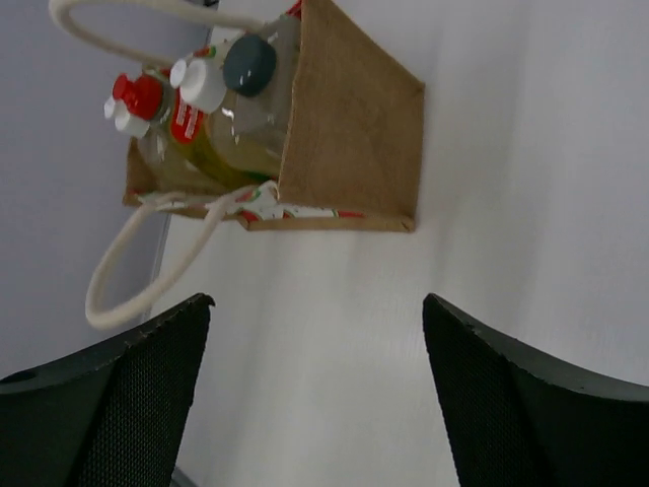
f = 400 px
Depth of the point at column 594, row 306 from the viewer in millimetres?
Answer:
258mm
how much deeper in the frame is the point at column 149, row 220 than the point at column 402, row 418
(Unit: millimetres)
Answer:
306mm
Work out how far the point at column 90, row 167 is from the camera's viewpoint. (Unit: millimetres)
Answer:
594mm
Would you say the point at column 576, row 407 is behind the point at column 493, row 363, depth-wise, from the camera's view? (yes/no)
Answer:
no
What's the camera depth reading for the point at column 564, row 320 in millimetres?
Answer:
268mm
